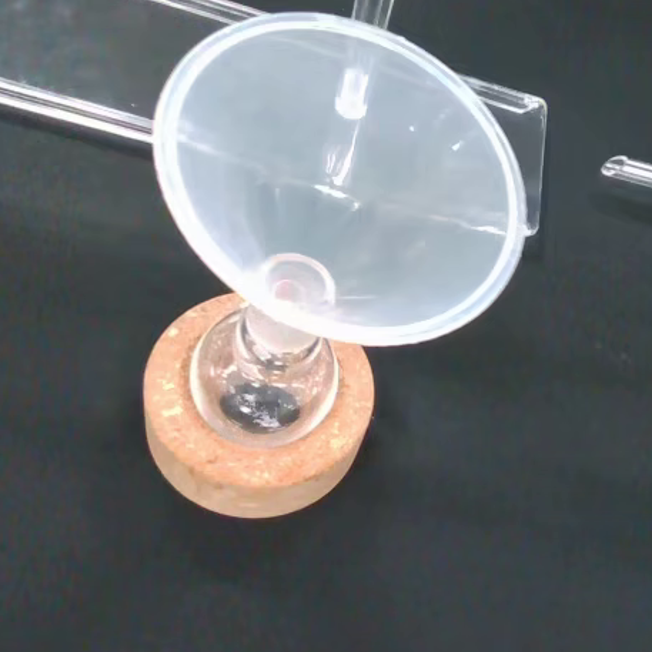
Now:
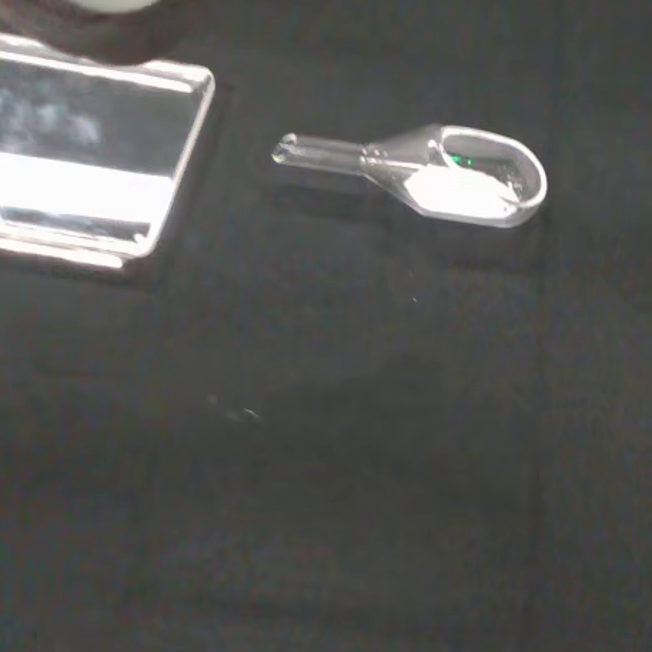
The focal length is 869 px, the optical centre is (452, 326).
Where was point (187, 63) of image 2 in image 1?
[523, 92]
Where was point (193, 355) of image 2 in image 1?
[574, 312]
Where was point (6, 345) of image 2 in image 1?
hidden
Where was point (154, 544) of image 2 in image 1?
[584, 440]
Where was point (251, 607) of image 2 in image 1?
out of view
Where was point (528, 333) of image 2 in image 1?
out of view
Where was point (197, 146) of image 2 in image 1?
[539, 158]
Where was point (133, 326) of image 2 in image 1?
[529, 286]
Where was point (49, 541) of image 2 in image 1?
[515, 431]
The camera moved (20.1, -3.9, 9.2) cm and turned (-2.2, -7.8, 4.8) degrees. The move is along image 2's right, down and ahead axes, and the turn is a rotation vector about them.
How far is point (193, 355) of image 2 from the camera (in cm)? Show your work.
Same point in image 1: (574, 312)
Lens distortion: small
With the camera's turn undone = (574, 312) rotated by (2.2, 7.8, -4.8) degrees = (695, 262)
Shift in x = 695 - 193 = 502 px
Pixels from centre = 695 - 452 = 243 px
Depth = (focal length * move right - pixels from centre * move ahead) / shift = (869 * 20.1 - 243 * 9.2) / 502 = (17466.9 - 2235.6) / 502 = 15231.3 / 502 = 30.3 cm
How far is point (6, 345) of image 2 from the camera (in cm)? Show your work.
Same point in image 1: hidden, so can't triangulate
Estimated depth ≈ 29.9 cm
